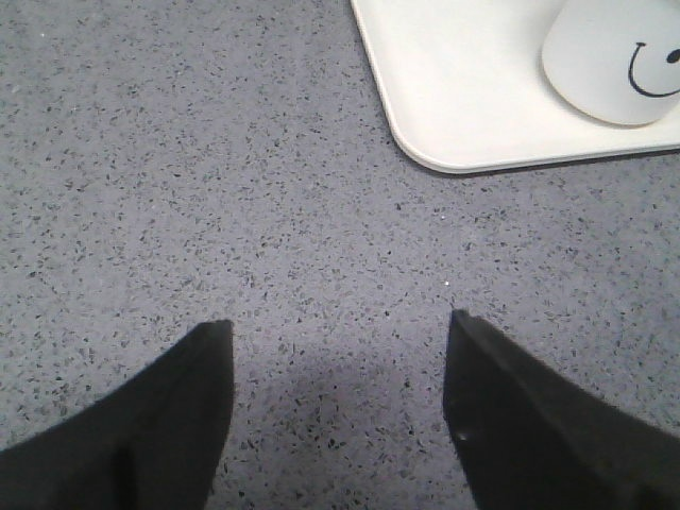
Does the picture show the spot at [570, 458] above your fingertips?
No.
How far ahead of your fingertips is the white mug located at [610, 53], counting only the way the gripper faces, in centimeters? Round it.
Something like 20 cm.
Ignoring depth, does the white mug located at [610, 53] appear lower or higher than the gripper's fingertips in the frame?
The white mug located at [610, 53] is higher in the frame.
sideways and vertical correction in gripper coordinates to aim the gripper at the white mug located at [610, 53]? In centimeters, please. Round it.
Move 15 cm to the right and 6 cm up.
